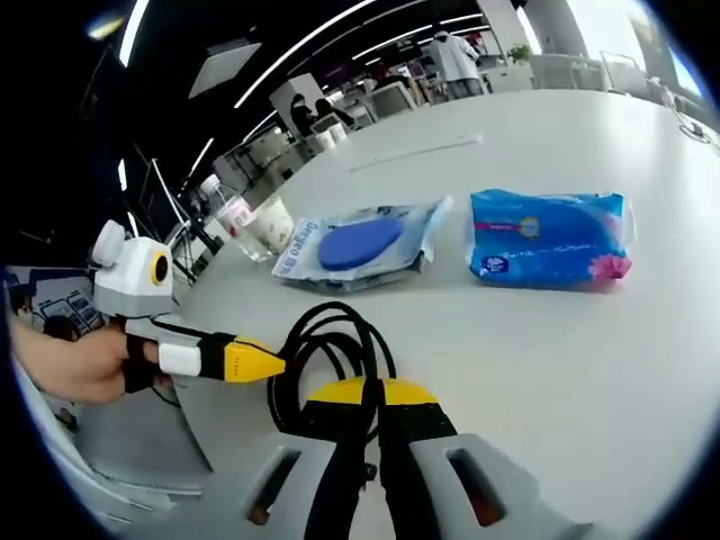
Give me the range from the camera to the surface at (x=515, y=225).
About 15.4 cm.

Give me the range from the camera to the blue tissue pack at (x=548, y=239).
About 14.1 cm.

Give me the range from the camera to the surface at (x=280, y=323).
About 24.4 cm.

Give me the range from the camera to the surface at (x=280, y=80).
About 375.1 cm.

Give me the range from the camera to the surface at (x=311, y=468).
About 4.3 cm.

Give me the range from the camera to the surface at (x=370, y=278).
About 20.8 cm.

